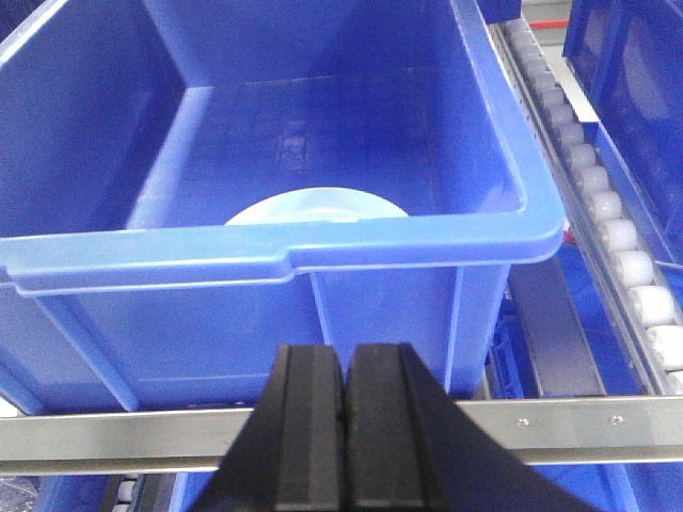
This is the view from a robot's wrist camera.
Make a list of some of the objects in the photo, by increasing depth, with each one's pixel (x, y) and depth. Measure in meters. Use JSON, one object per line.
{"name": "metal roller track", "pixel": [632, 337], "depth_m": 0.394}
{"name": "white round plate", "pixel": [337, 205], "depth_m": 0.447}
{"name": "blue plastic bin", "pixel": [625, 54], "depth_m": 0.483}
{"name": "blue plastic bin", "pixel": [130, 132], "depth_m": 0.556}

